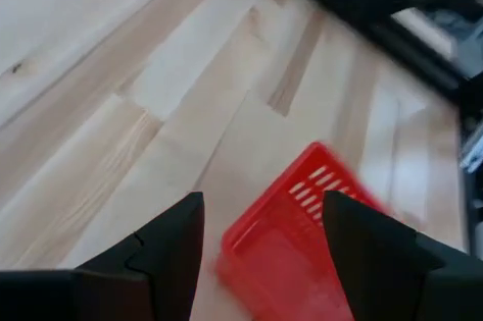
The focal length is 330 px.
What's the sideways correction so the jaws line up with the red basket at column 276, row 271, in centimetres?
right 2.0 centimetres
Robot, how far forward along the tool axis is the red basket at column 276, row 271 from your fingertips, in centimetres?
9.5 centimetres
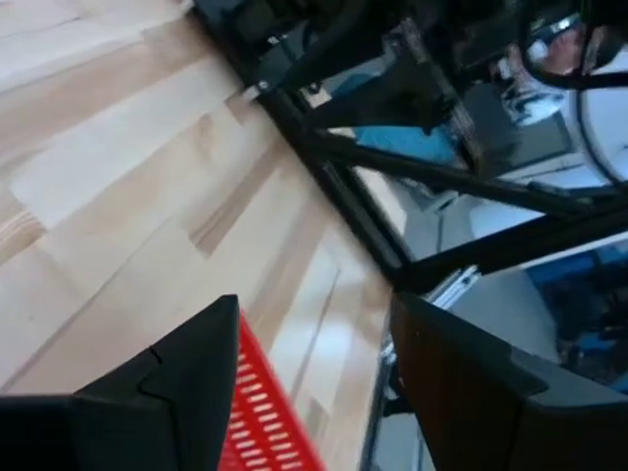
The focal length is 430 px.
What's the sideways correction so the jaws line up with the red basket at column 267, row 445, in centimetres?
left 1.6 centimetres
Robot, how far forward along the tool axis is the red basket at column 267, row 445 from your fingertips, in centimetres?
11.2 centimetres
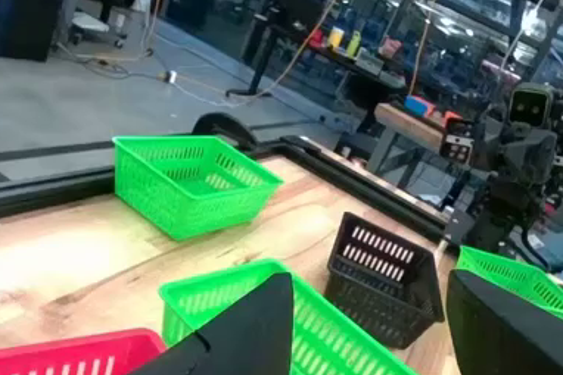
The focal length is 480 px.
What's the sideways correction so the jaws line up with the green basket at column 162, row 175, in centimetres?
left 16.0 centimetres
Robot, how far forward along the tool axis is the green basket at column 162, row 175 from your fingertips, in centimetres?
32.4 centimetres
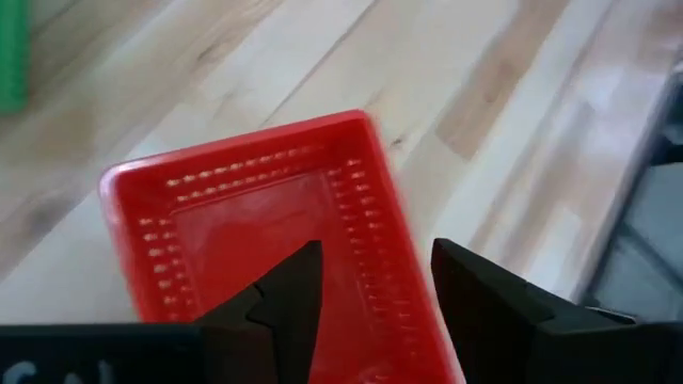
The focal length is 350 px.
What's the sideways correction so the jaws line up with the red basket at column 217, row 206, in centimetres?
left 8.3 centimetres
Robot, how far forward along the tool axis is the red basket at column 217, row 206 from your fingertips, in centimetres?
8.7 centimetres
